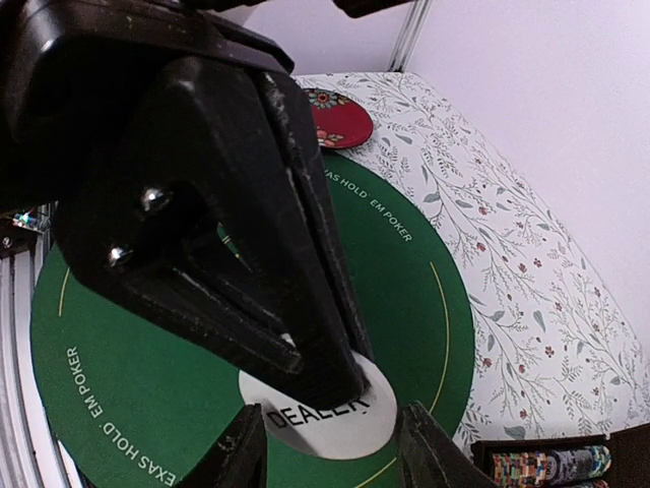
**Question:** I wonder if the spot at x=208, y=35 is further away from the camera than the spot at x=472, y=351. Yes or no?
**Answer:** no

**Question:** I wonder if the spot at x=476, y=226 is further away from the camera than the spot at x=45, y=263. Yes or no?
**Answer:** yes

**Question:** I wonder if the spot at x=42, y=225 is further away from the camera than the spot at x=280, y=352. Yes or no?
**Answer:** yes

